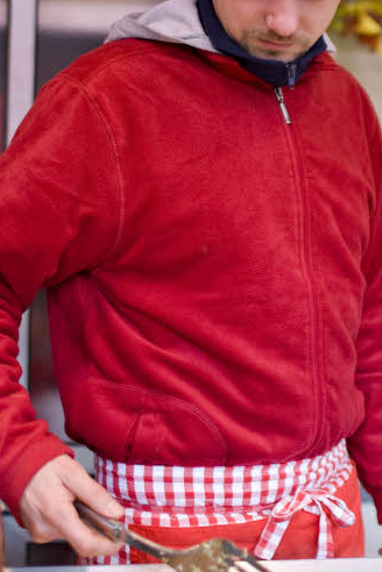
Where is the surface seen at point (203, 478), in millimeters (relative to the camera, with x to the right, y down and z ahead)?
(17, 250, 1329)

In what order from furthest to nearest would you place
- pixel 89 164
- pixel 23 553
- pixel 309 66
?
pixel 23 553
pixel 309 66
pixel 89 164

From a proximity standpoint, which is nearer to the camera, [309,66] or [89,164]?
[89,164]

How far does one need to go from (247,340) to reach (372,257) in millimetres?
397

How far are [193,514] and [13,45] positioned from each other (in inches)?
55.0

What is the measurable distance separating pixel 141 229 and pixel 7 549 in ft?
4.62

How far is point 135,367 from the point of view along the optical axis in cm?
133

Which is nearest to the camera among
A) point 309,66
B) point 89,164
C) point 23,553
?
point 89,164

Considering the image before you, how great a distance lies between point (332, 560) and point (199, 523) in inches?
10.7

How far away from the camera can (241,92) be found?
4.59ft

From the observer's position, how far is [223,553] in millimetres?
1024

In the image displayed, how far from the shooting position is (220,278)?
1339mm

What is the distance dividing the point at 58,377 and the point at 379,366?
1.74ft

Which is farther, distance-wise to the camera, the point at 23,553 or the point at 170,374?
the point at 23,553

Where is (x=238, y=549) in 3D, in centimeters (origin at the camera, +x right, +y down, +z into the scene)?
(5, 27, 103)

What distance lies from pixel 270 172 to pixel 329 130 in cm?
16

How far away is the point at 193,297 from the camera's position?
1.33 metres

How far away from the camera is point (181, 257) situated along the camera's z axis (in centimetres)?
133

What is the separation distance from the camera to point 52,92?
1318mm

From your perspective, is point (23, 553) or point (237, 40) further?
point (23, 553)

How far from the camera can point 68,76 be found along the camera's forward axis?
4.40ft

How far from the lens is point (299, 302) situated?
1361mm

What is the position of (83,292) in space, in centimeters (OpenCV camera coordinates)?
(-15, 1, 137)
